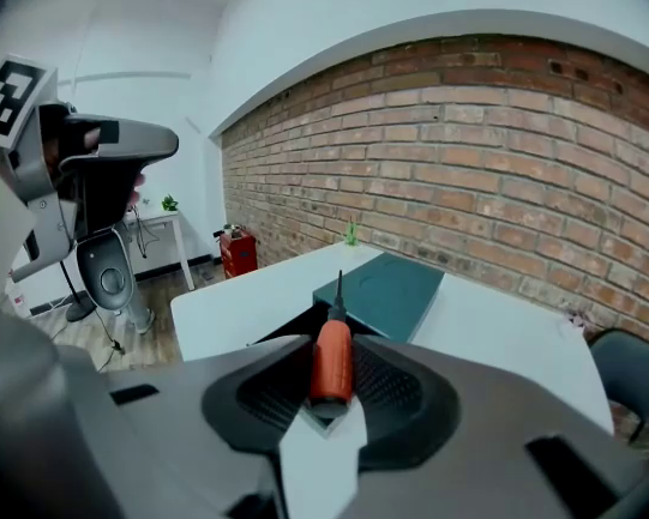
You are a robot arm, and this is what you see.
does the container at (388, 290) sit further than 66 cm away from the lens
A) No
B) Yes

A

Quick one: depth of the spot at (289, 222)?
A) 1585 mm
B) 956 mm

B

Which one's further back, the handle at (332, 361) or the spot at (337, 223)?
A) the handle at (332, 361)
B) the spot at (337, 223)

B

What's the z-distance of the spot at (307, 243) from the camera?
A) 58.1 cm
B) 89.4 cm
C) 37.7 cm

B

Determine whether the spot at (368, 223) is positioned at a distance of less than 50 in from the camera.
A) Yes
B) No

A

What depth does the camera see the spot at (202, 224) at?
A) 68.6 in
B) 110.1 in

A

